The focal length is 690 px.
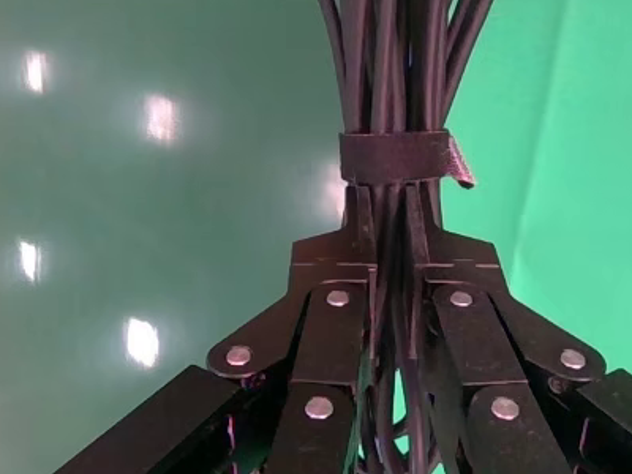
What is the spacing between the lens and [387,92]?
14.4 centimetres

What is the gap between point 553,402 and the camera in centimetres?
10.8

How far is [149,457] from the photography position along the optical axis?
92 mm

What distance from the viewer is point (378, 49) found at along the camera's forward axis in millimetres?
142

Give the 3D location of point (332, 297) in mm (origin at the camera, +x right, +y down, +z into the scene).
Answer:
(3, 11, 126)

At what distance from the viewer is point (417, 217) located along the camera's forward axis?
146mm

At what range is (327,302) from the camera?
0.12m

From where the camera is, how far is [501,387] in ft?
0.33

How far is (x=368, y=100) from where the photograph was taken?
0.485 feet

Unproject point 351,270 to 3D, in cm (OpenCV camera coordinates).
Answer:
(0.7, 0.7, 13.8)

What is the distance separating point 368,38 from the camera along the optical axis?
14.4cm
